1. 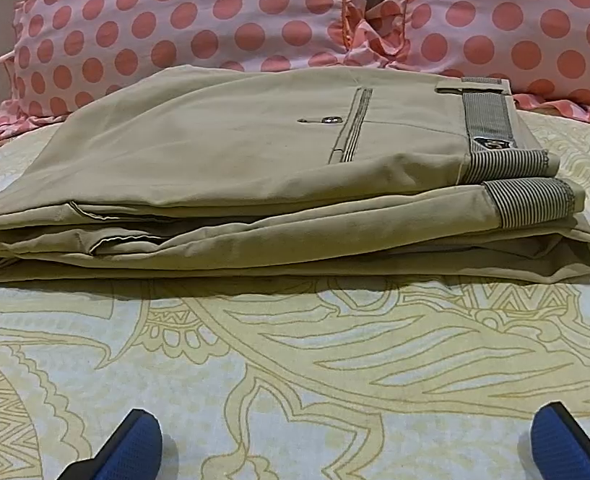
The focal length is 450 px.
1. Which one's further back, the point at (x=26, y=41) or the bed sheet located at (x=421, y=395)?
The point at (x=26, y=41).
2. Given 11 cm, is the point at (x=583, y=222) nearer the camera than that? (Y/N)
N.
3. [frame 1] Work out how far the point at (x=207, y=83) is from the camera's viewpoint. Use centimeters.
About 32.7 cm.
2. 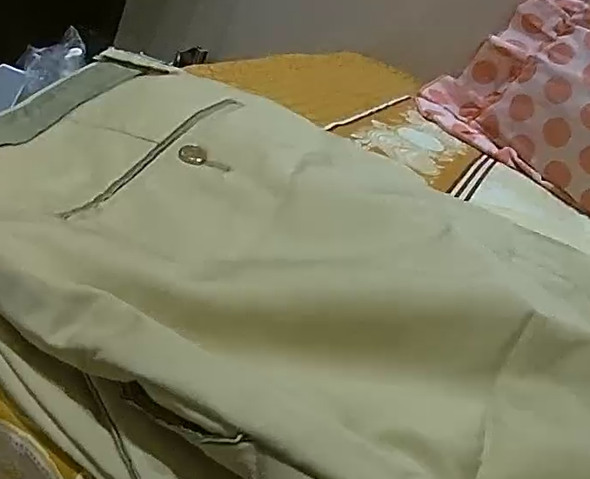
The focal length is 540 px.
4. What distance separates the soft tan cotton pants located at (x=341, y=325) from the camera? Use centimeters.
About 16.4 cm.
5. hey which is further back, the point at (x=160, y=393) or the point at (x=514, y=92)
The point at (x=514, y=92).
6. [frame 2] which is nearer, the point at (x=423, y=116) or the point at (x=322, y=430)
The point at (x=322, y=430).
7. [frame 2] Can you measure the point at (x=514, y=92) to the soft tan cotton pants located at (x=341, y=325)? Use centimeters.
About 42.9 cm.
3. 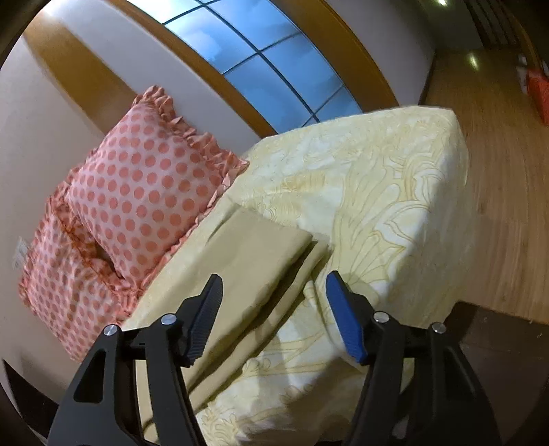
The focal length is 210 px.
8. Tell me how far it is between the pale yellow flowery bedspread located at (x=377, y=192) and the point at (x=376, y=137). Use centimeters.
About 8.8 cm.
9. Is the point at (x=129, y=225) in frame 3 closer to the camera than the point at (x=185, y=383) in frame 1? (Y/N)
N.
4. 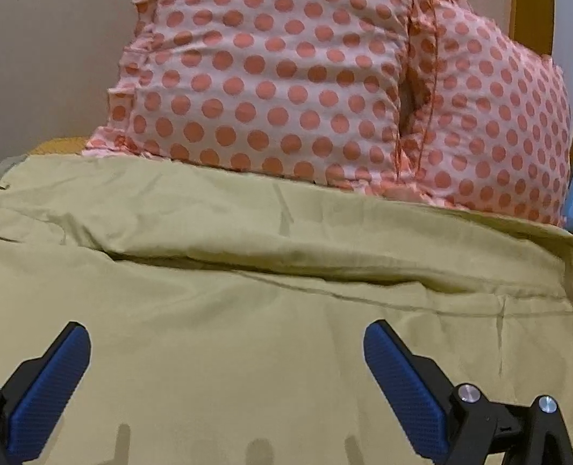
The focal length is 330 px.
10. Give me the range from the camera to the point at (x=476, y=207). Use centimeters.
About 50.9 cm.
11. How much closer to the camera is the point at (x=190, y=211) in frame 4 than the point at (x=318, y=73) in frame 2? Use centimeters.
20.1 cm.
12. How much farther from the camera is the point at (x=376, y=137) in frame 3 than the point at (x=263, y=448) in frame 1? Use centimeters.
8.0 cm.
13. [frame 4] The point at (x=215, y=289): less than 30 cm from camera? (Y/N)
Y.
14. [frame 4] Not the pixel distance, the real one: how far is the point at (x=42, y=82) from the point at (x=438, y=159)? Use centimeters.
About 76.2 cm.
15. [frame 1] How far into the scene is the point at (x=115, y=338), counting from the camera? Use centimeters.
About 15.3 cm.
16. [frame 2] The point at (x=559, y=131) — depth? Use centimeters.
About 46.9 cm.
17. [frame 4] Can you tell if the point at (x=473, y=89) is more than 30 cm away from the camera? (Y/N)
Y.
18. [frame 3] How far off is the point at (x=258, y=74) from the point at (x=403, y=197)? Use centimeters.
About 129.7 cm.
